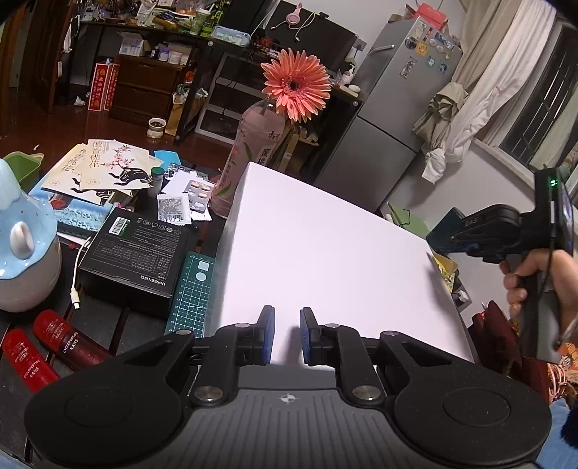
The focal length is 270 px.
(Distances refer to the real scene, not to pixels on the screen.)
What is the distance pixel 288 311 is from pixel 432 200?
62.26 inches

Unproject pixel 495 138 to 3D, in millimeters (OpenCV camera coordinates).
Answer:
(1250, -689, 1156)

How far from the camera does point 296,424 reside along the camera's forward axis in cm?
5.1

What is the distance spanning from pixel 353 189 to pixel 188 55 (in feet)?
4.71

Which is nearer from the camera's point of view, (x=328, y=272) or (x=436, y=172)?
(x=328, y=272)

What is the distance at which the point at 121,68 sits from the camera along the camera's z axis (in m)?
1.22

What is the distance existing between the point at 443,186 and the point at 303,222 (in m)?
1.49

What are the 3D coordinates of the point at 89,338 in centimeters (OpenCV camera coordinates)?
(-17.2, 7.5, 17.6)

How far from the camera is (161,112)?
1.47 meters

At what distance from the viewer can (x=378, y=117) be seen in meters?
1.41

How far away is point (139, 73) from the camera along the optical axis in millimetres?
1261

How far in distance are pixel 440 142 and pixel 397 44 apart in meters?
0.64

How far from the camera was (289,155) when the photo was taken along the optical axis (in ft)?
5.39

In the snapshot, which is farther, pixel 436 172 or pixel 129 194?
pixel 436 172

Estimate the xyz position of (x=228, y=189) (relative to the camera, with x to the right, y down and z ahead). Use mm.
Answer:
(-89, -93, 386)

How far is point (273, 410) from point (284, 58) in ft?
1.09

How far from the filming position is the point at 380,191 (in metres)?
1.77

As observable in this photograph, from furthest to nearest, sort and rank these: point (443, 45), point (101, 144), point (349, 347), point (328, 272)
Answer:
point (443, 45) → point (101, 144) → point (328, 272) → point (349, 347)

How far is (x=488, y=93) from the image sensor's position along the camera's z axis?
958mm

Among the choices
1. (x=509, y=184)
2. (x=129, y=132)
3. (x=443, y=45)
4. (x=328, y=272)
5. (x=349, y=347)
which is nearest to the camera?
(x=349, y=347)

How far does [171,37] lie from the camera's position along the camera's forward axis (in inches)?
46.99

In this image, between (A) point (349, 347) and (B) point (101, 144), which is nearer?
(A) point (349, 347)

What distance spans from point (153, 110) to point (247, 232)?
177.9cm
